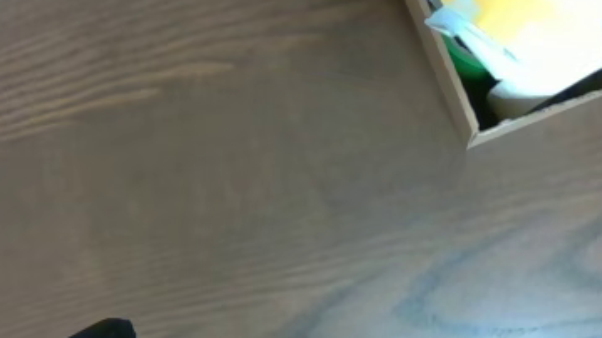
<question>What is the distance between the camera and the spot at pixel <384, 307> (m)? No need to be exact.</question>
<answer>0.39 m</answer>
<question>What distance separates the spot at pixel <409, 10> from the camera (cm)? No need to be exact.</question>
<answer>40 cm</answer>
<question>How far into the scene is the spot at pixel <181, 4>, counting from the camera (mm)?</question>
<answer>449 mm</answer>
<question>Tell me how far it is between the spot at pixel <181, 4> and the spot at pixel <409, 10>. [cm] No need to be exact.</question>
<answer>18 cm</answer>
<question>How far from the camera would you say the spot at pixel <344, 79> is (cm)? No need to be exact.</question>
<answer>41 cm</answer>
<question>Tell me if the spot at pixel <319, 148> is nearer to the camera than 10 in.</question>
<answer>No</answer>
